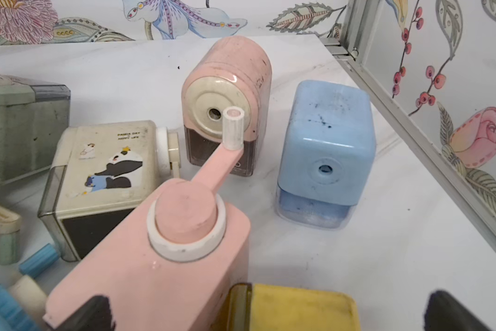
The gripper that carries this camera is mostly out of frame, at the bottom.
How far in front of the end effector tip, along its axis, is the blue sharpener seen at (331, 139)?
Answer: ~92 mm
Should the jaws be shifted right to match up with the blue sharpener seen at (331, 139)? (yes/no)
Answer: yes
